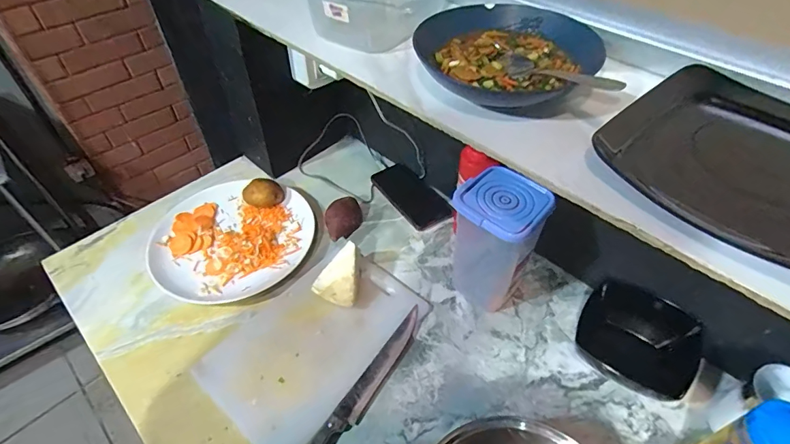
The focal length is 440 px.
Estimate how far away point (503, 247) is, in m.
0.579
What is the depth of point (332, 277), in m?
0.632
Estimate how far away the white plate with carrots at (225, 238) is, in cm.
74.9
